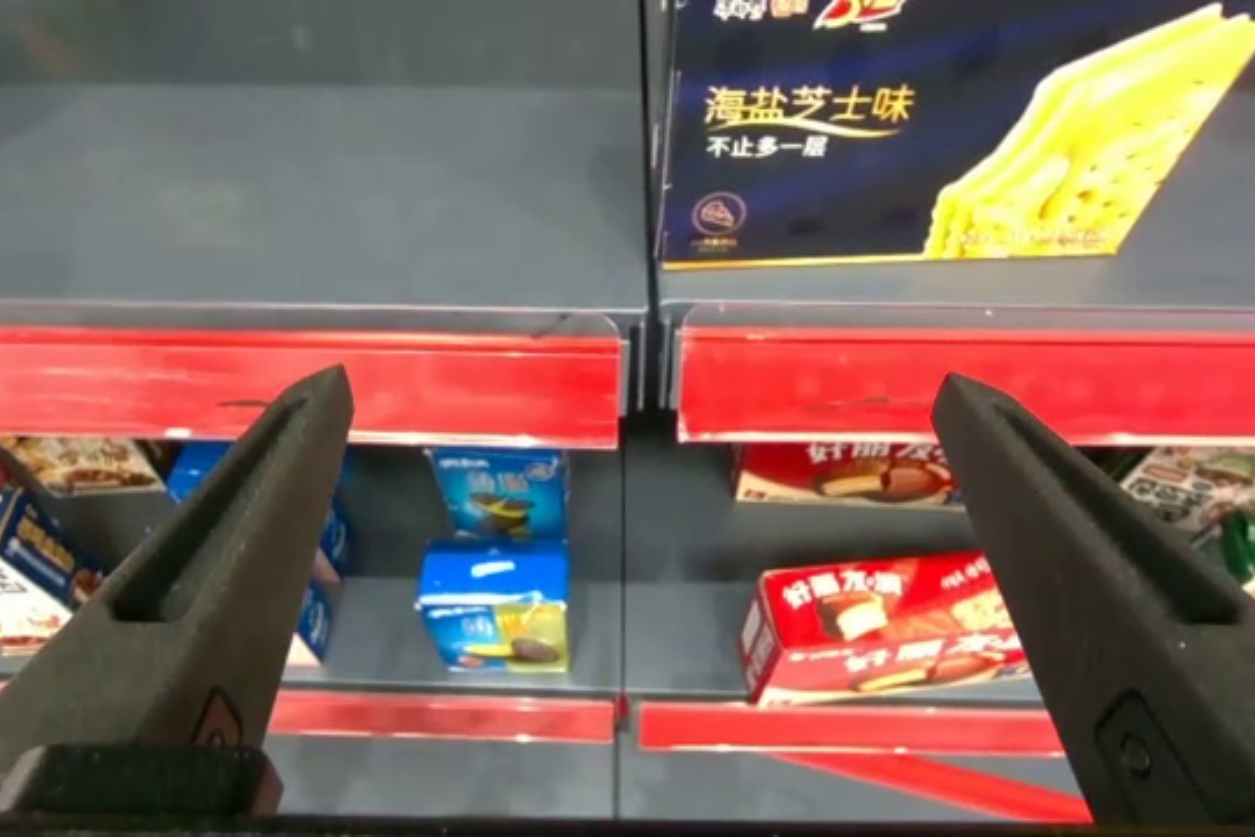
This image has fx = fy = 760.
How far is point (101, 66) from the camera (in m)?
0.36
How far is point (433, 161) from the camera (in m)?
0.32
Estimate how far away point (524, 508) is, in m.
0.60
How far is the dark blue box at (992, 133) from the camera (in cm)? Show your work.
Actual size ≈ 15.8 cm
Opposite edges: (670, 133), (1195, 133)
Apparent size = 1195 - 670 = 525 px
Depth = focal length * actual size / apparent size = 760 * 15.8 / 525 = 22.9 cm
